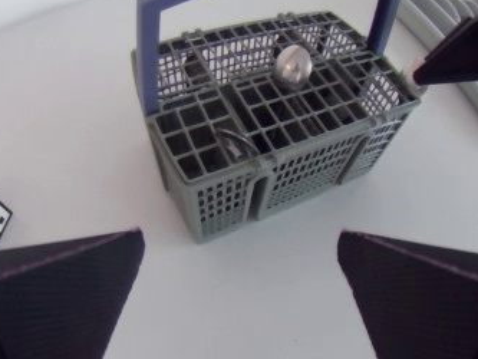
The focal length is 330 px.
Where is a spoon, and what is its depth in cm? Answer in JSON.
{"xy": [294, 62], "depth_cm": 23.1}
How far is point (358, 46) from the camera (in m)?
0.29
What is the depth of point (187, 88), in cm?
23.5
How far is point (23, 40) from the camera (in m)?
0.46
